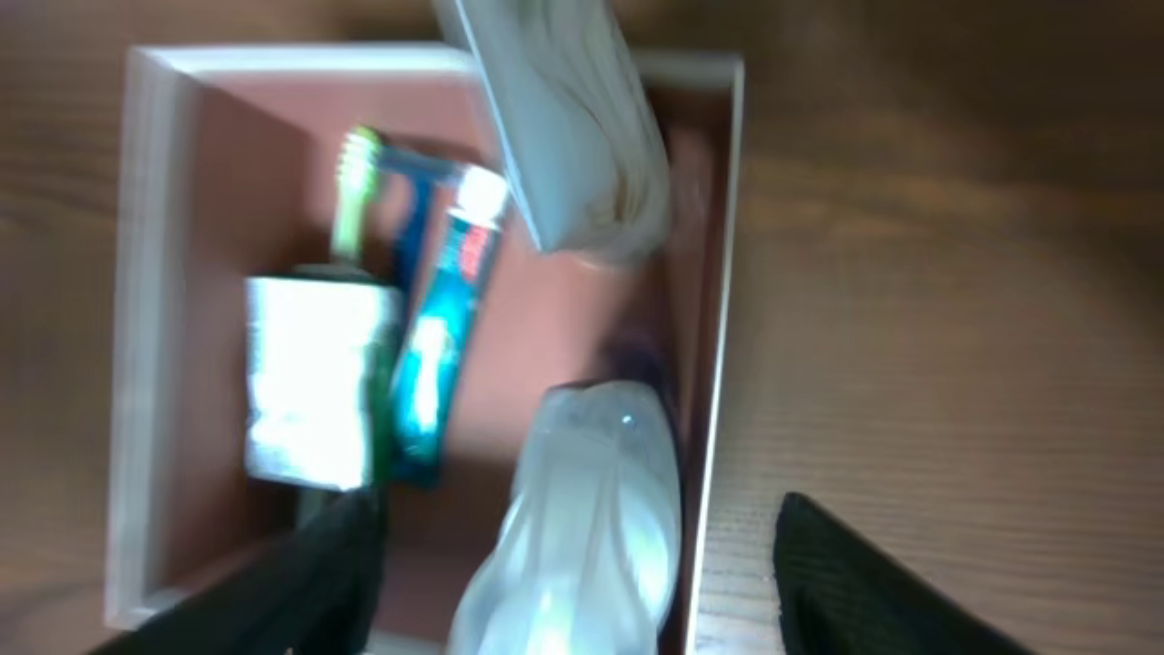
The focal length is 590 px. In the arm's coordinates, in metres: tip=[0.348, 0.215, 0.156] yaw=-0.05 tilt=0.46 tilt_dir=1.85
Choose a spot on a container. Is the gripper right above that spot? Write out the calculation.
Container: at (240, 111)
Where the gripper would land: (606, 476)
Offset right in the image ≈ -0.145 m
Offset up in the image ≈ 0.115 m
Image right, in the arm's axes = (cos(yaw), sin(yaw)) = (cos(-0.05), sin(-0.05)) = (0.999, -0.050)
Image up, in the arm's axes = (-sin(yaw), cos(yaw)) = (0.050, 0.999)
Move = offset right * image right + offset up * image up = -0.145 * (0.999, -0.050) + 0.115 * (0.050, 0.999) = (-0.139, 0.122) m
Target = tip + move = (0.348, 0.215) + (-0.139, 0.122) = (0.209, 0.337) m
Distance to move = sqrt((-0.139)^2 + 0.122^2) = 0.185 m
Lined up (within 0.02 m)? 0.185 >= 0.02, so no
